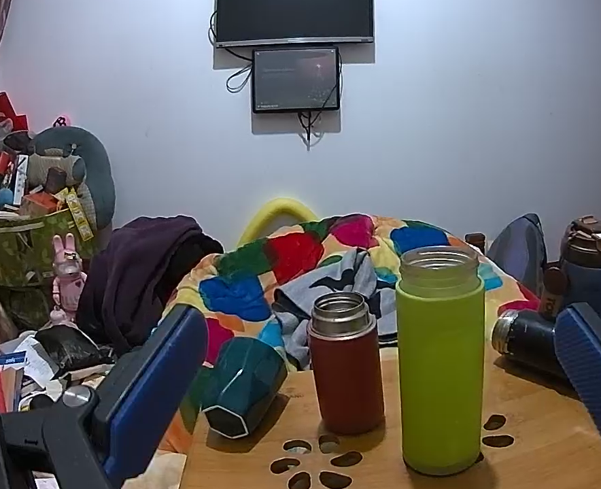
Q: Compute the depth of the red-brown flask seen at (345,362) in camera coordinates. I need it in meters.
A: About 0.336 metres.
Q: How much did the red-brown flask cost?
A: I can't tell from the photo.
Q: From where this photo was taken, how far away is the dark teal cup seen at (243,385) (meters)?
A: About 0.371 metres from the camera.
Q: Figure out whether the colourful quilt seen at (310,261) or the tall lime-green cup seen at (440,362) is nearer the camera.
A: The tall lime-green cup, it seems.
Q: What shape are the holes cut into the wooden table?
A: Petal shapes, like a flower.
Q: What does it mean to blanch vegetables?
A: Boil them briefly, then cool them quickly.
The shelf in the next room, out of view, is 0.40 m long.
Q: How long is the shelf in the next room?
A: 0.40 m
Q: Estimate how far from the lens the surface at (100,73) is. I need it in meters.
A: Approximately 1.828 metres.
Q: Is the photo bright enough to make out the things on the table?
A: Yes, they're clearly visible.
